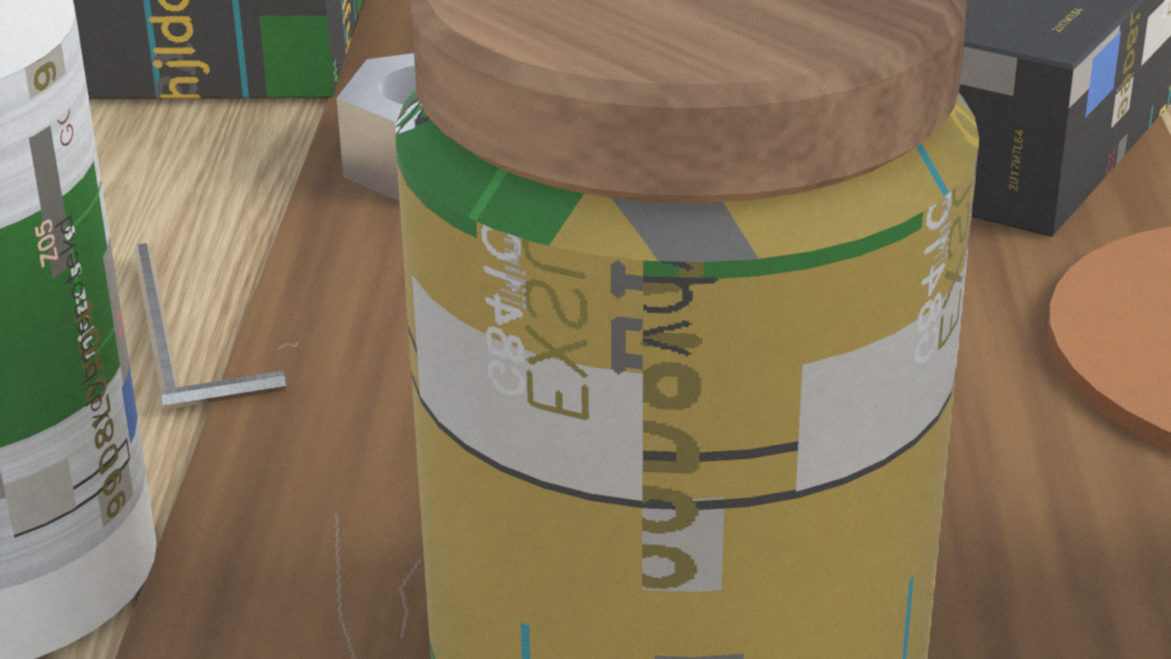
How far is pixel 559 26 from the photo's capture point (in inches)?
9.37

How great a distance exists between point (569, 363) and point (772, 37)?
0.150 feet

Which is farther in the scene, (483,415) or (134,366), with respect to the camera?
(134,366)

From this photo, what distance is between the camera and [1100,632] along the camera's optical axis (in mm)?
320

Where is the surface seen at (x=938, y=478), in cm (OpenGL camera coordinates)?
(4.8, -2.0, -27.2)

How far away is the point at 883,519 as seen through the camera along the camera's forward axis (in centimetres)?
26.0

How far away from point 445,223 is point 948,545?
13.5cm

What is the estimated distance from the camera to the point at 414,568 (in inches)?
13.25

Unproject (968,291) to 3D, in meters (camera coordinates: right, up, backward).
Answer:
(0.080, 0.008, -0.414)

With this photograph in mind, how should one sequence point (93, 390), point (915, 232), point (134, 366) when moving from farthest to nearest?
point (134, 366), point (93, 390), point (915, 232)

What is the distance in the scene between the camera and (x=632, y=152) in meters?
0.23

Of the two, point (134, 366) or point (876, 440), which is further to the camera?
point (134, 366)

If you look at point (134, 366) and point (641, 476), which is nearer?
point (641, 476)

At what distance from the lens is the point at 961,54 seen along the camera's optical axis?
24.7 cm

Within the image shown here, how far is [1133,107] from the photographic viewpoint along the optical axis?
1.515ft

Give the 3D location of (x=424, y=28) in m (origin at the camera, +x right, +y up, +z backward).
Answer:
(-0.020, 0.037, -0.242)

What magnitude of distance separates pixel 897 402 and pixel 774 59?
4.9 cm

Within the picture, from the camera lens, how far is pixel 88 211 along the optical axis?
299 mm

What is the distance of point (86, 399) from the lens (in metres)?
0.31

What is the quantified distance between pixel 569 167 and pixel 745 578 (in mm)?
60

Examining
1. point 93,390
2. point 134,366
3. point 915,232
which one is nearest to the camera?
point 915,232

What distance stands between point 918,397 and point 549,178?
5.9cm

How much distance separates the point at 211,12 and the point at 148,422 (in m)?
0.15
